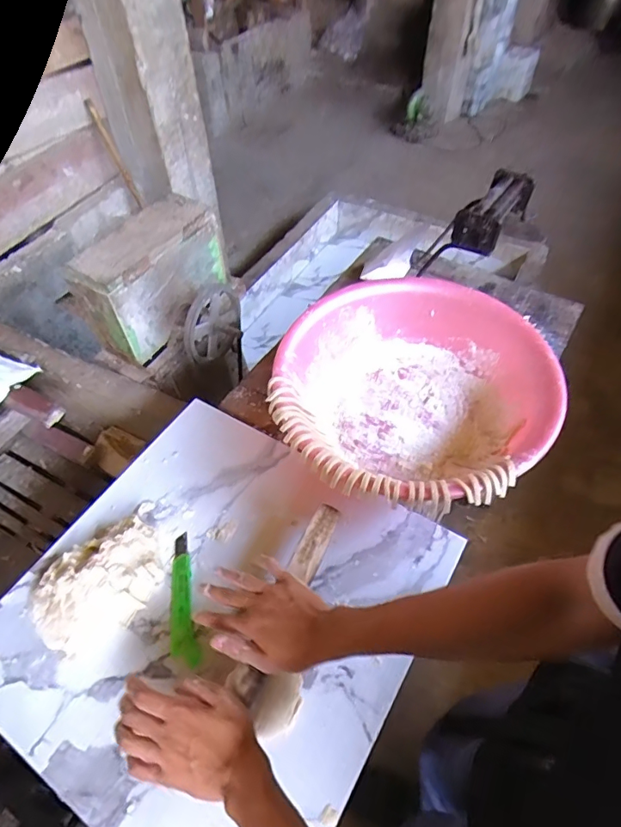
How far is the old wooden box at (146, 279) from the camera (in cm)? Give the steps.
Opposite edges: (87, 322), (218, 225)
Real size across the line of sight ≈ 38.8 cm
Apparent size = √((218 - 87)² + (322 - 225)²) = 163 px
Focal length ≈ 480 px
Depth = focal length × real size / apparent size = 480 × 38.8 / 163 = 114.3 cm
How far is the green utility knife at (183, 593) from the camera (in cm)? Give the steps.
Opposite edges: (183, 533), (190, 669)
Real size across the line of sight ≈ 18.0 cm
Apparent size = √((190 - 183)² + (669 - 533)²) = 136 px
Depth = focal length × real size / apparent size = 480 × 18.0 / 136 = 63.5 cm
